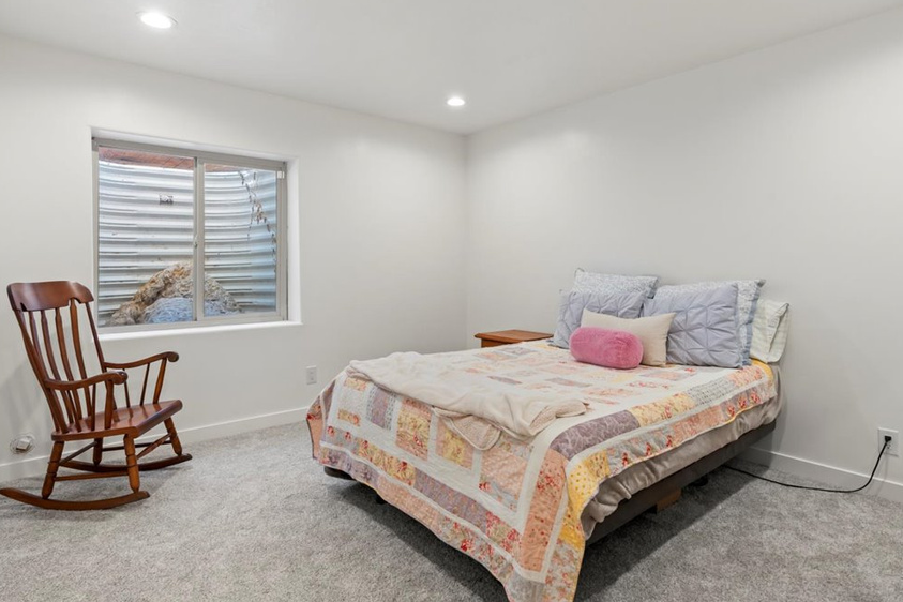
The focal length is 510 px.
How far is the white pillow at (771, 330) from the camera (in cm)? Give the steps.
Edges: (774, 299), (765, 363)
Real span: about 36.1 cm
Span in the image = sqrt((774 - 765)^2 + (363 - 299)^2) = 65 px
Depth = focal length * real span / span in the image = 510 * 36.1 / 65 = 283.2 cm
